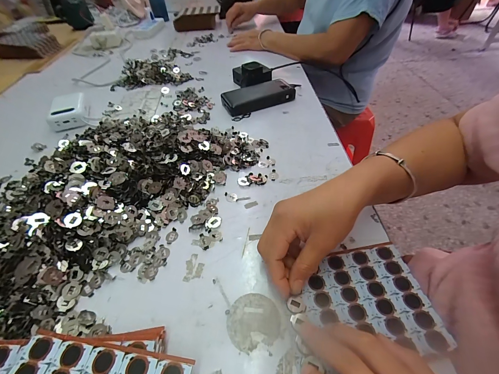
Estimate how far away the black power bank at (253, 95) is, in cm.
55.5
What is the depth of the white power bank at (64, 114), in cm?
52.7
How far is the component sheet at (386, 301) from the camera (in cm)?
25.9
